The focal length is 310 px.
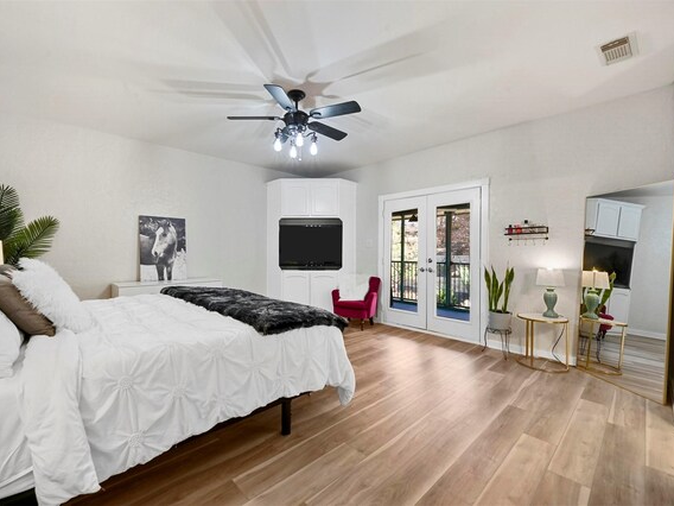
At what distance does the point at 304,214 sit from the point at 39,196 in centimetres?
339

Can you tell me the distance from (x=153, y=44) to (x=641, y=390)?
184 inches

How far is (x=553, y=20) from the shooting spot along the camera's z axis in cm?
211

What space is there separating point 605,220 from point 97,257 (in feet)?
18.3

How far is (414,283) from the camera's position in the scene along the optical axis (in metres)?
4.85

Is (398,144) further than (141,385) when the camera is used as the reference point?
Yes

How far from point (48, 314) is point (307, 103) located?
268 centimetres

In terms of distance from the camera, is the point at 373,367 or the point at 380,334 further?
the point at 380,334

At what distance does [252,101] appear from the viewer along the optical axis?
3.04 metres

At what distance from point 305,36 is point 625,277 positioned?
331 cm

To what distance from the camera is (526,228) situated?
3.73 m

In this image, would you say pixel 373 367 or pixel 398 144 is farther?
pixel 398 144

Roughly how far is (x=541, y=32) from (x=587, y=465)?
271 cm

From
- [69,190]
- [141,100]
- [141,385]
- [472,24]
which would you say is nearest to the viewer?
[141,385]

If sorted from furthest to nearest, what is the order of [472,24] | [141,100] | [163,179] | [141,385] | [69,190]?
[163,179] > [69,190] > [141,100] > [472,24] > [141,385]

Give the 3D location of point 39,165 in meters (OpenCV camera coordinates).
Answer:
(-3.35, -0.98, 3.32)

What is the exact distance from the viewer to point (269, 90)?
2317 millimetres

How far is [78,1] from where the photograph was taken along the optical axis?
5.86 feet

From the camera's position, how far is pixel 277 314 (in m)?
2.00

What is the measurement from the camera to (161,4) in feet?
6.05

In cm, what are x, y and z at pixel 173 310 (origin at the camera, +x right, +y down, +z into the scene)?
(-125, 44, 232)

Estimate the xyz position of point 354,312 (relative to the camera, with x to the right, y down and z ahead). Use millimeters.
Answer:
(239, 901, 4709)

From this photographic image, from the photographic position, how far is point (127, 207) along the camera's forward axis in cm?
395
